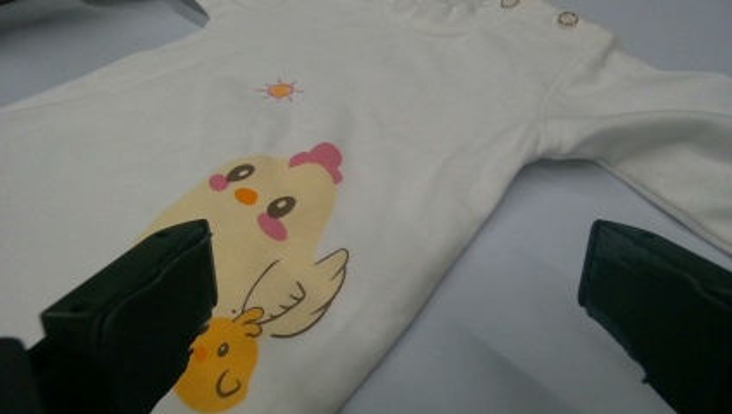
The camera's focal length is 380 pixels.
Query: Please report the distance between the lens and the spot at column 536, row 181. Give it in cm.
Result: 16.0
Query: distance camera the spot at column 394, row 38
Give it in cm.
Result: 25.0
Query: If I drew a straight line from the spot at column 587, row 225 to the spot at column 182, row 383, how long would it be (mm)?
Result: 153
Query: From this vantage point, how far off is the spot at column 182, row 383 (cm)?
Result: 11.4
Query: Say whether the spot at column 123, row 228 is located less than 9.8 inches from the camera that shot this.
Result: yes
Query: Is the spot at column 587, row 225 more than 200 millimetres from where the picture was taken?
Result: no
